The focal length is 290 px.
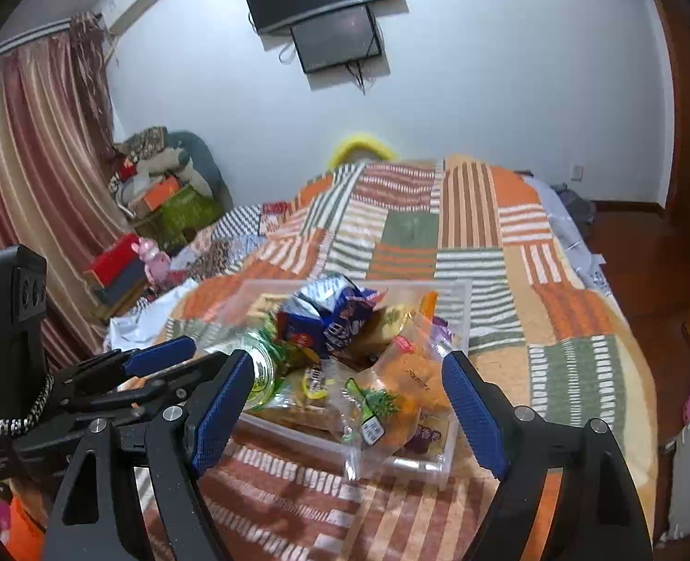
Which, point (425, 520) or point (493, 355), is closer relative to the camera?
point (425, 520)

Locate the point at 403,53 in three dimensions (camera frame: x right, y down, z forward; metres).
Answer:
(0.273, -1.071, 1.018)

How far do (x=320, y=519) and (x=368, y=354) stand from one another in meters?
0.141

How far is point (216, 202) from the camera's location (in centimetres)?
163.7

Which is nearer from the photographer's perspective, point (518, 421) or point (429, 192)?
point (518, 421)

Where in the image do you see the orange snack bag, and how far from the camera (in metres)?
(401, 398), 0.139 metres

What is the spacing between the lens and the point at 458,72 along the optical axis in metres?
1.024

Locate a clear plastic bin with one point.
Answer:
(456, 300)

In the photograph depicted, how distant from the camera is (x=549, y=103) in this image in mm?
971

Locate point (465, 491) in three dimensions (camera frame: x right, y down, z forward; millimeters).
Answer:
(91, 159, 159)

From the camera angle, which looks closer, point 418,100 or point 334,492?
point 334,492

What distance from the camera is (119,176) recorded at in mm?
1432

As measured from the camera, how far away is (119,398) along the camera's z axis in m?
0.091

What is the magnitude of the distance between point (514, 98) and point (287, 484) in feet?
5.316

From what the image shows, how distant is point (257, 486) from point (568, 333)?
316mm

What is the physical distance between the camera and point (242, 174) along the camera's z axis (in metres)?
1.602

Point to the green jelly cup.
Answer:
(259, 373)

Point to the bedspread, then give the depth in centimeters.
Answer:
(564, 369), 18.2 centimeters

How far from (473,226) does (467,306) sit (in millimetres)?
356

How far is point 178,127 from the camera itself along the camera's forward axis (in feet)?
4.693

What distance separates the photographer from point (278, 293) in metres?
0.320
